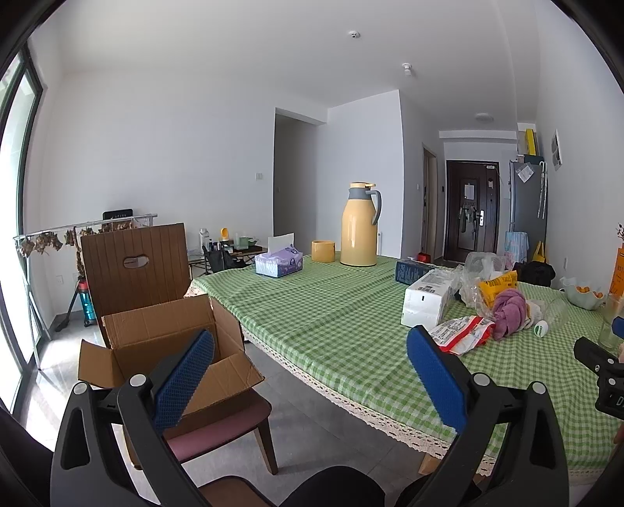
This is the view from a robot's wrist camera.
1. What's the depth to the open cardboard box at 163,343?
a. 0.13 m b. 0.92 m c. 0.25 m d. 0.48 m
d
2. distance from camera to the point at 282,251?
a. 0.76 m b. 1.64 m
a
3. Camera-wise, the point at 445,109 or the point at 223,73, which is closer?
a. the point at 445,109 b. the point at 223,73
b
